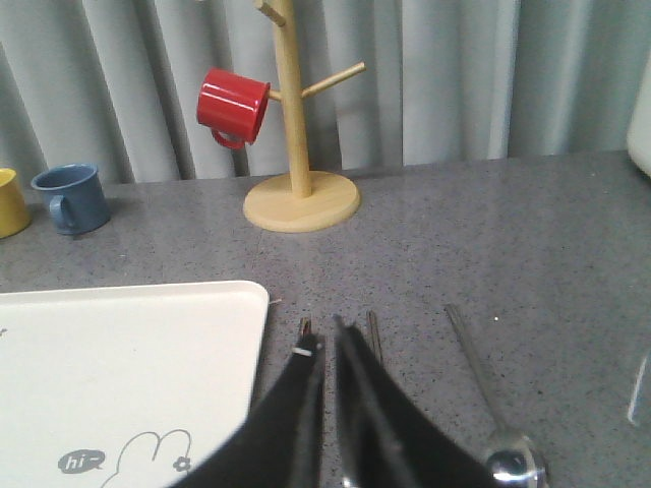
Prompt: If the image were mistakenly rotated 180 degrees, which side of centre would the spoon at 516,465 land on, right or left?
Response: Left

Prompt: Were the spoon at 516,465 moved across to the gripper's other side, would it appear left of the gripper in the image?
Response: Yes

Prompt: Say someone nudges the tray at 127,380 straight toward the middle of the picture. Would it slide left or right?
Response: Right

